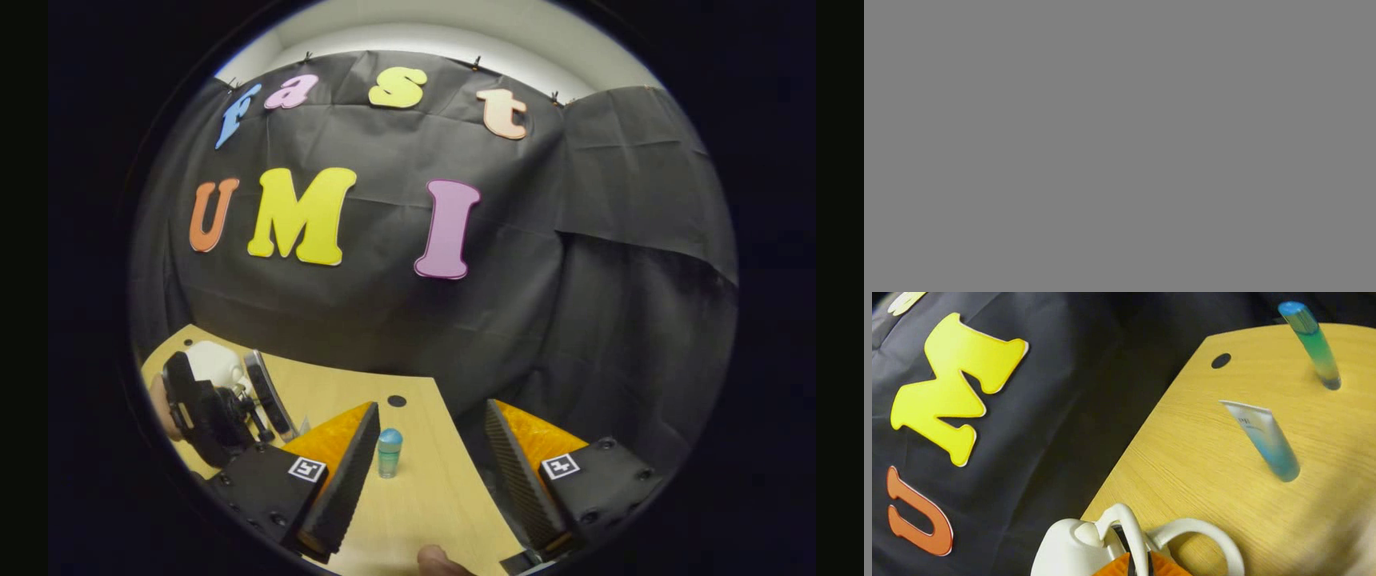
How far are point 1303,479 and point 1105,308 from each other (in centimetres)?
50.9

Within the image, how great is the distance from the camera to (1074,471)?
455mm

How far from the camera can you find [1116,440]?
0.476 metres

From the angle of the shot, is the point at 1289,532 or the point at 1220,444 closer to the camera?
the point at 1289,532

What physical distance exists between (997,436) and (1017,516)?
218 mm

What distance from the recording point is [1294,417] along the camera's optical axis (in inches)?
8.57

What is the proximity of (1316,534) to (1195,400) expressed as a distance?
1.145 ft

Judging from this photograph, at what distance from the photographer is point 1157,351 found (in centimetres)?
46.1

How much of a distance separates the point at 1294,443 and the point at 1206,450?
5.67 inches

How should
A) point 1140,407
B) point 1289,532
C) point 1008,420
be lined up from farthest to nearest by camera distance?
point 1140,407
point 1008,420
point 1289,532

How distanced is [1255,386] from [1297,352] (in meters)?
0.121

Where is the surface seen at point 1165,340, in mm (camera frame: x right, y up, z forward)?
(92, 260, 460)

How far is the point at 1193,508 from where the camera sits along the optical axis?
0.875ft

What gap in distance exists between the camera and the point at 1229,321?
0.481 metres

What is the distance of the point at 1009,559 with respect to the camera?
43.0cm

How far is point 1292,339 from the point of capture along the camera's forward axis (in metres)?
0.276

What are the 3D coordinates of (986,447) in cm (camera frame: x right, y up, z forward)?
(-29.5, -2.2, 38.8)

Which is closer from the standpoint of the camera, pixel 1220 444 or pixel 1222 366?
pixel 1220 444

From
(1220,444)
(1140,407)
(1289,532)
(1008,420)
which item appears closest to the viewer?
(1289,532)

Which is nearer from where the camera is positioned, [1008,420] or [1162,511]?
[1162,511]

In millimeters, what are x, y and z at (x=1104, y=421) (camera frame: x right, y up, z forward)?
(-44, 30, 458)

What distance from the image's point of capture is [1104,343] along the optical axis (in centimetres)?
42.3

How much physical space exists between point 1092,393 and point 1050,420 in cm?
10.7
